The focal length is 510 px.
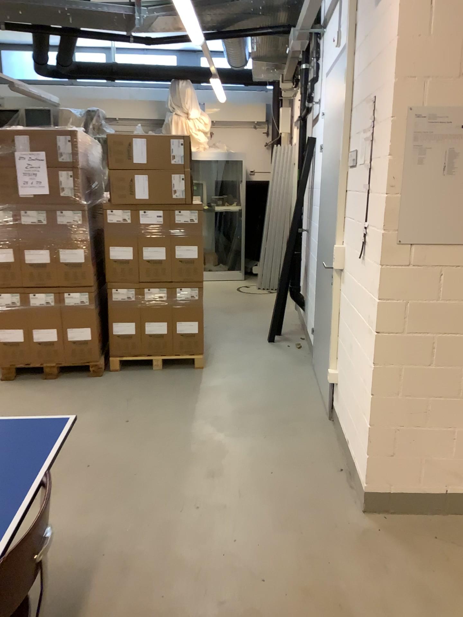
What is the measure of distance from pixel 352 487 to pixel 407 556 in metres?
0.51

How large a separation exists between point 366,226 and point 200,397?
1.87 meters

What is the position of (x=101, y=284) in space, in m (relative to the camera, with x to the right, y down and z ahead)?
(-1.01, -0.14, 4.03)

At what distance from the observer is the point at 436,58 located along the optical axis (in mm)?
1998

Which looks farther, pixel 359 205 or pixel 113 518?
pixel 359 205

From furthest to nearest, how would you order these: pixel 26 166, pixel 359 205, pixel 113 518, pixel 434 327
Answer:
pixel 26 166, pixel 359 205, pixel 113 518, pixel 434 327

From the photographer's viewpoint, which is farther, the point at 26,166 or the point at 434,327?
the point at 26,166

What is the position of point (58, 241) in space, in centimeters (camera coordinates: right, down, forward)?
(-131, -46, 390)

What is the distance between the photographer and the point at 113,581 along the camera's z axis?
2.02 meters

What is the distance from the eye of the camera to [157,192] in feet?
13.1

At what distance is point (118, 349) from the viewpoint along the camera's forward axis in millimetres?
4199

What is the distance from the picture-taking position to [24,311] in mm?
3908

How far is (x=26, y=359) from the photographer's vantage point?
4004 millimetres

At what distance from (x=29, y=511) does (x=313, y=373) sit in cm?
315

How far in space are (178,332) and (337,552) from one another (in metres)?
2.43

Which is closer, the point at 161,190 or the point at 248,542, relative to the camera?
the point at 248,542

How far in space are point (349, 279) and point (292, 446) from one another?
104cm

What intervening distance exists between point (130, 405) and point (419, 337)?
2.13 meters

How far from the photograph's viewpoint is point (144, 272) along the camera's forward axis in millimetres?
4121

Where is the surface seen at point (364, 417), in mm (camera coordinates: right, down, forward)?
(616, 531, 2369)

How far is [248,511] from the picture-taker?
244cm

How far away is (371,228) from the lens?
7.40 ft

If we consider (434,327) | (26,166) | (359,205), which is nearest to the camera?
(434,327)
